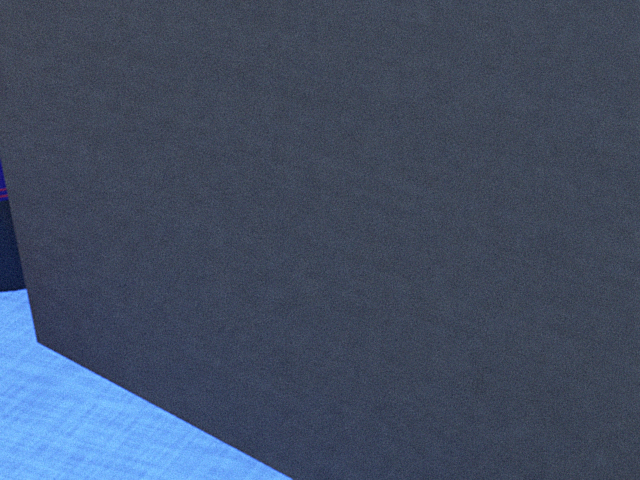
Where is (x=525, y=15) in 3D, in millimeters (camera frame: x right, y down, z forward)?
(40, -44, 208)

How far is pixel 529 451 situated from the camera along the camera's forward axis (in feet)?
0.827

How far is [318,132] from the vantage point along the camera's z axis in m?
0.258

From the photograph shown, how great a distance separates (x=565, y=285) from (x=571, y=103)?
0.041 m

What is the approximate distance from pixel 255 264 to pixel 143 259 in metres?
0.051

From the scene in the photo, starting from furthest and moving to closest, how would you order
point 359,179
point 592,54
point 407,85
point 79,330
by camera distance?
point 79,330 > point 359,179 > point 407,85 > point 592,54

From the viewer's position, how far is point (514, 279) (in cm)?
23.5

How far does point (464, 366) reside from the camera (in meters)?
0.256

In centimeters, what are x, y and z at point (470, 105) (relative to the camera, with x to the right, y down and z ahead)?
(3.2, -2.8, 22.5)

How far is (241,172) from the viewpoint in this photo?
11.12 inches

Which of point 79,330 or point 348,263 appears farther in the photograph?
point 79,330

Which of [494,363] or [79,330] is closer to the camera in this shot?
[494,363]

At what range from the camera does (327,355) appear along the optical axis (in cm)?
28.8

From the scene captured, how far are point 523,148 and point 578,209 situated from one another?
17 mm

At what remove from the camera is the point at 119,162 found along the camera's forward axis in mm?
318

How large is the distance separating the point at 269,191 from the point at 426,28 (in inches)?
2.80

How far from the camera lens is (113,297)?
349 millimetres

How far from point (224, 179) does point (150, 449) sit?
0.100 meters

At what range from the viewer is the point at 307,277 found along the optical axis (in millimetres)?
281

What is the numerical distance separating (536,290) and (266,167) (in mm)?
80

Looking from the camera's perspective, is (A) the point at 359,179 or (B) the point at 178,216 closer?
(A) the point at 359,179

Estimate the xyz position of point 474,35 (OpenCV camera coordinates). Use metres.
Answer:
(0.031, -0.042, 0.218)

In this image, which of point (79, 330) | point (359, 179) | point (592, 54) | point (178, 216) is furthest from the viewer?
point (79, 330)
